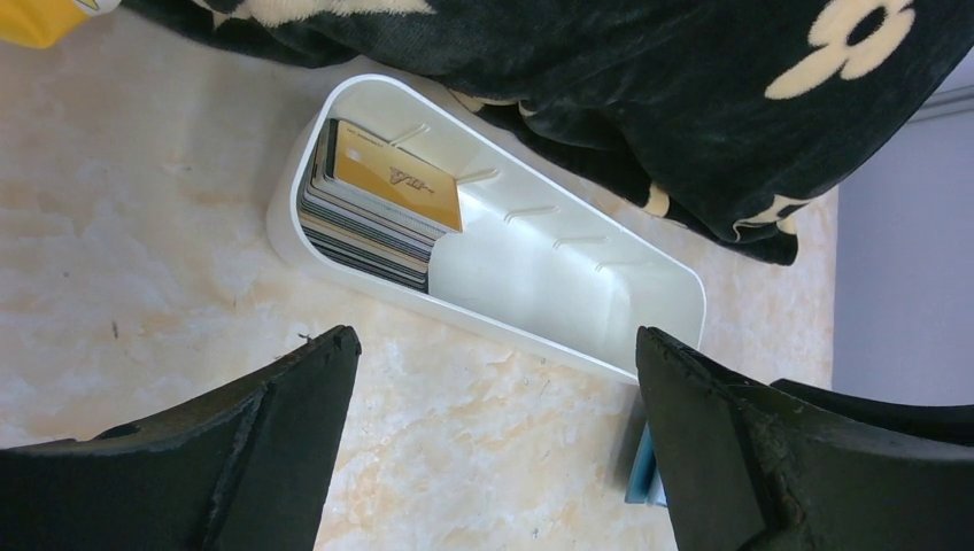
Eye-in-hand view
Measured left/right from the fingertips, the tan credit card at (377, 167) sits 71 millimetres left.
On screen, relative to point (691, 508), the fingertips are higher.
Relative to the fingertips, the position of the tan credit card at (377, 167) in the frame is higher.
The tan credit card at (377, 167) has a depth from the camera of 298 millimetres.
